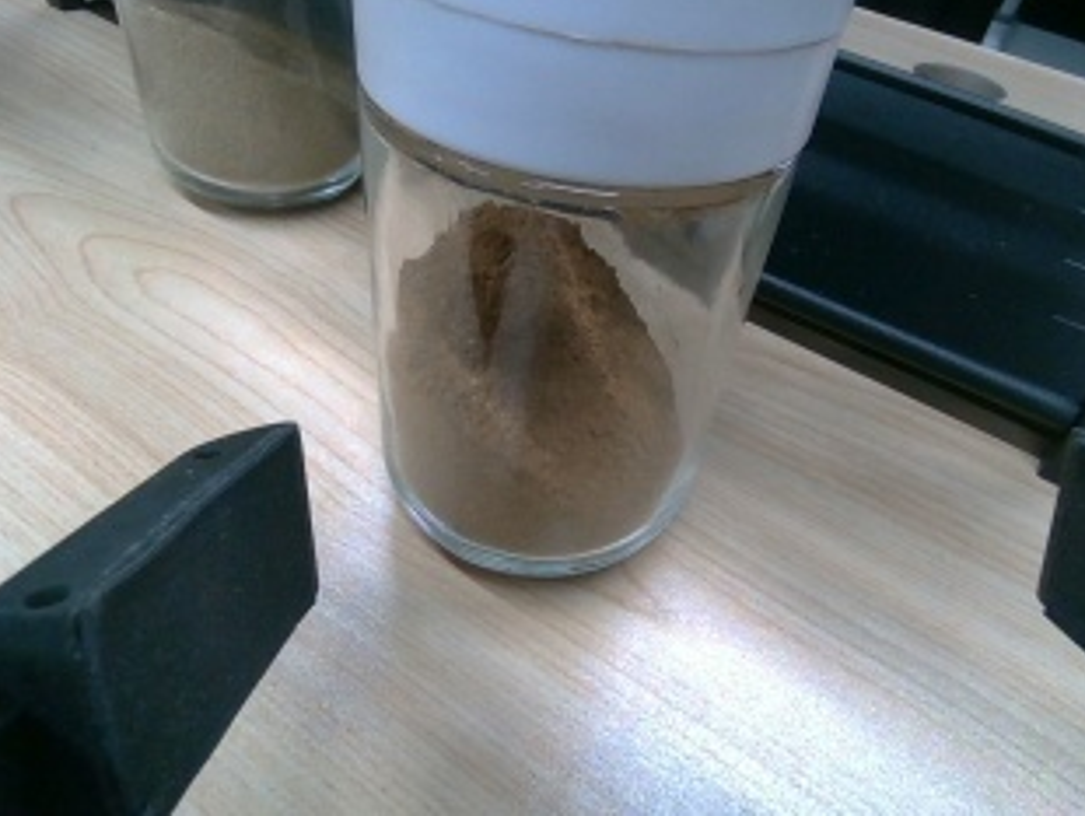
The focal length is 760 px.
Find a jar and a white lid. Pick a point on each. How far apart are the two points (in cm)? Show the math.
Jar: pixel (239, 40), depth ≈ 17.8 cm
White lid: pixel (589, 78), depth ≈ 7.4 cm
Offset across the image ≈ 10.0 cm
Depth offset = 17.8 - 7.4 = 10.4 cm
Straight-line distance = √(offset across the image² + depth offset²) = √(10.0² + 10.4²) = 14.4 cm
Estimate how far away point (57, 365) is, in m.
0.16
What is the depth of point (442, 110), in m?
0.08
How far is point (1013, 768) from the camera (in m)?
0.13
